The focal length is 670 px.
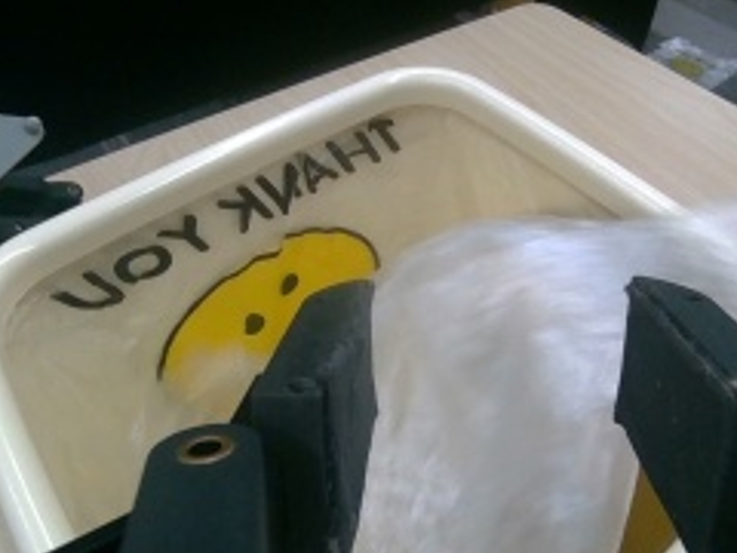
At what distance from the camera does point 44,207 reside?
1.056 ft

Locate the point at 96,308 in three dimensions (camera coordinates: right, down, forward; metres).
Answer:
(-0.074, 0.009, 0.191)

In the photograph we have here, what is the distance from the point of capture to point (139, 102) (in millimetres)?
1045

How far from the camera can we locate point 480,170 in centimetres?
21.6

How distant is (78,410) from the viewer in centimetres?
19.7

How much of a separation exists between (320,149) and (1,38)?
87.3 cm

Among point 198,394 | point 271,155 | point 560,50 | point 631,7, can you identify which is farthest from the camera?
point 631,7

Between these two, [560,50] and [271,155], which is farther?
[560,50]

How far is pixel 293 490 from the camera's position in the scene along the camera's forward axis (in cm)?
7.4

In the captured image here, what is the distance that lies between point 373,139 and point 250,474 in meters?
0.17

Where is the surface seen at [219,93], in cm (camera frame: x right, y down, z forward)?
(-23.5, -29.3, 110.2)

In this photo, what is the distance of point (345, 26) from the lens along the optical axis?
113.8 centimetres

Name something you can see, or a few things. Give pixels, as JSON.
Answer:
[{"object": "crumpled clear plastic bag", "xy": [526, 376]}]

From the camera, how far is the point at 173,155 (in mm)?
438

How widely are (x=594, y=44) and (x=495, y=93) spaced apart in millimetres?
352

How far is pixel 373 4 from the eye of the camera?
113.6cm

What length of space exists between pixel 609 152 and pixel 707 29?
1.59m

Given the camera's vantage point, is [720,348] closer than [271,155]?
Yes
